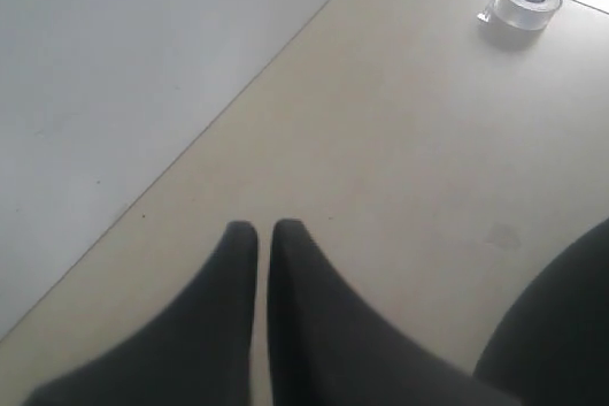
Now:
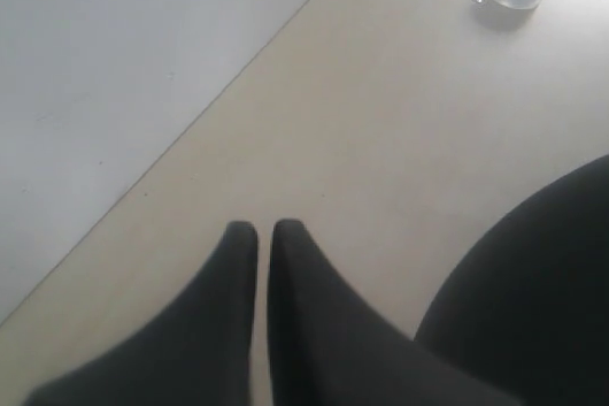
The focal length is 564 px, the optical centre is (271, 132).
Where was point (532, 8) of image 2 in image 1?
[540, 29]
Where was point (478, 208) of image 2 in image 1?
[491, 232]
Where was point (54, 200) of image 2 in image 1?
[53, 218]
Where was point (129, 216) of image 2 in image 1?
[129, 235]
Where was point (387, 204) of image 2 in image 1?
[397, 226]
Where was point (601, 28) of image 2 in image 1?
out of view
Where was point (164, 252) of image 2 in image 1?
[166, 273]
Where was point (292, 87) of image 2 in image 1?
[298, 104]
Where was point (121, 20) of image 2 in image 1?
[129, 30]
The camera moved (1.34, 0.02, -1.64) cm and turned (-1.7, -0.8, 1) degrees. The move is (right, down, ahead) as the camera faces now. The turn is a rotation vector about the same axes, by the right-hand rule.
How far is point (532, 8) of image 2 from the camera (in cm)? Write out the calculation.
In image 1: (540, 29)
Lens distortion: small
Corrected for the turn = (540, 29) rotated by (1.7, 0.8, -1) degrees = (549, 6)
Parallax in x = 549 − 532 = 17 px
Pixels from centre = 549 − 271 = 278 px
Depth = (focal length × move right − pixels from centre × move ahead) ÷ parallax = (564 × 1.34 − 278 × (-1.64)) ÷ 17 = (755.76 − (-455.92)) ÷ 17 = 1211.68 ÷ 17 = 71.3 cm
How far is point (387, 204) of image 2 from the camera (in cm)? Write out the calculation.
In image 1: (397, 226)
Lens distortion: small
Corrected for the turn = (397, 226) rotated by (1.7, 0.8, -1) degrees = (406, 207)
Parallax in x = 406 − 387 = 19 px
Pixels from centre = 406 − 271 = 135 px
Depth = (focal length × move right − pixels from centre × move ahead) ÷ parallax = (564 × 1.34 − 135 × (-1.64)) ÷ 19 = (755.76 − (-221.4)) ÷ 19 = 977.16 ÷ 19 = 51.4 cm
